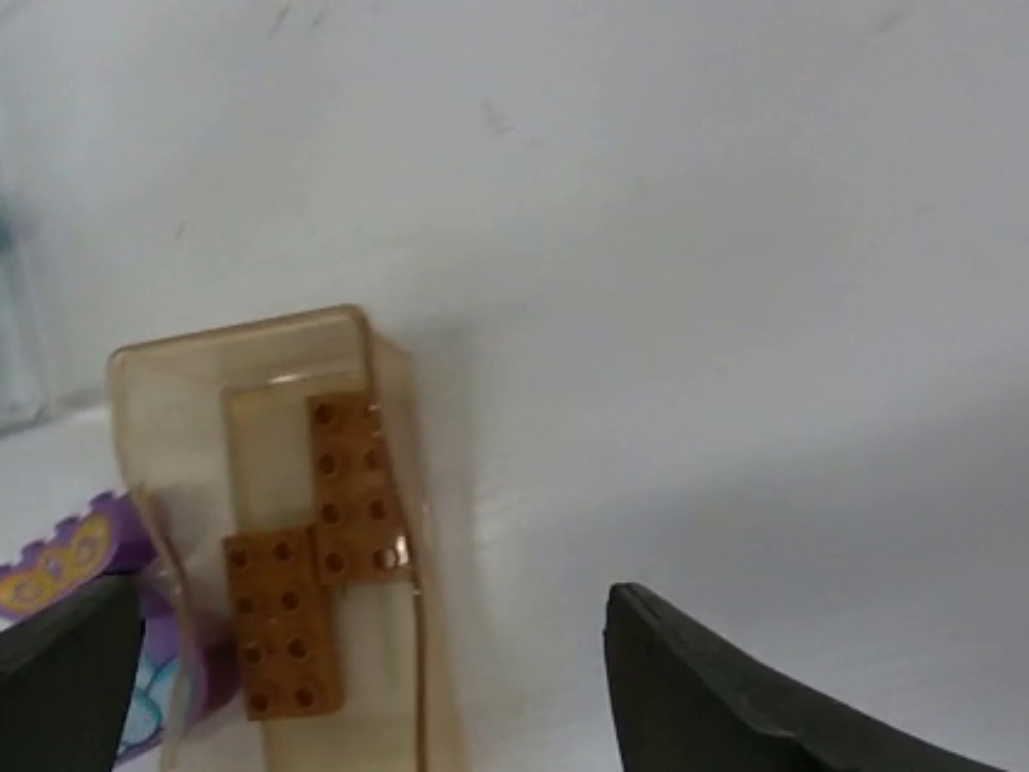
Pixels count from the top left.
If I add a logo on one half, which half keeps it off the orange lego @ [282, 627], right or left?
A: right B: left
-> A
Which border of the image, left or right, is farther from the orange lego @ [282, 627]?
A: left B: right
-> B
